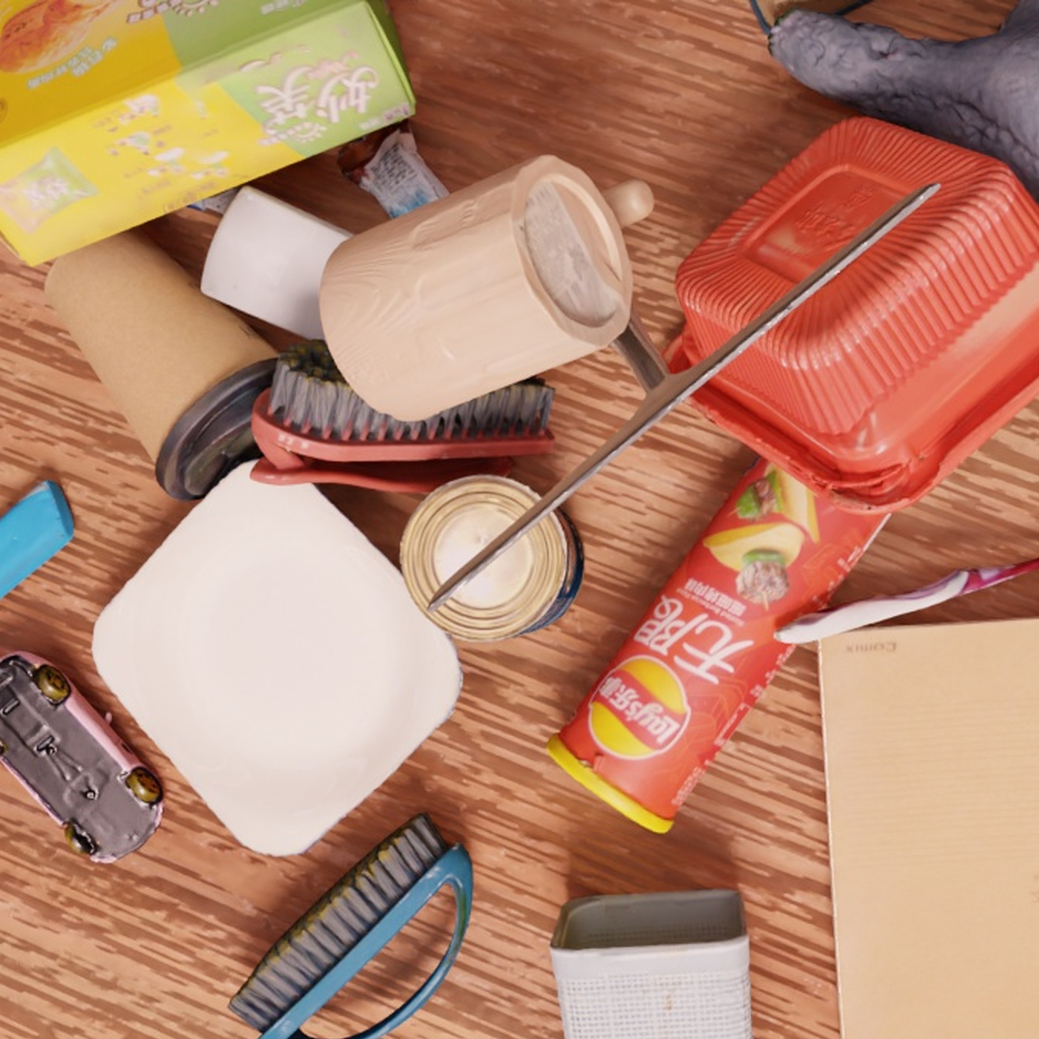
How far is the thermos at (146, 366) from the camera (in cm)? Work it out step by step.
Edges: (106, 238), (242, 463)
Actual size across the view ~ 13.1 cm
Apparent size = sqrt((242 - 106)**2 + (463 - 238)**2) = 263 px
Focal length ~ 1410 px
Depth = focal length * actual size / apparent size = 1410 * 13.1 / 263 = 70.2 cm
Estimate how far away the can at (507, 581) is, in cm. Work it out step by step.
Edges: (399, 560), (583, 561)
Actual size across the view ~ 8.7 cm
Apparent size = sqrt((583 - 399)**2 + (561 - 560)**2) = 184 px
Depth = focal length * actual size / apparent size = 1410 * 8.7 / 184 = 66.7 cm
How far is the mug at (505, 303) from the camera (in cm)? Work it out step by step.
Edges: (324, 339), (652, 209)
Actual size across the view ~ 14.9 cm
Apparent size = sqrt((652 - 324)**2 + (339 - 209)**2) = 353 px
Depth = focal length * actual size / apparent size = 1410 * 14.9 / 353 = 59.5 cm
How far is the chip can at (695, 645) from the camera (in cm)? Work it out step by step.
Edges: (818, 493), (602, 800)
Actual size across the view ~ 17.9 cm
Apparent size = sqrt((818 - 602)**2 + (800 - 493)**2) = 375 px
Depth = focal length * actual size / apparent size = 1410 * 17.9 / 375 = 67.3 cm
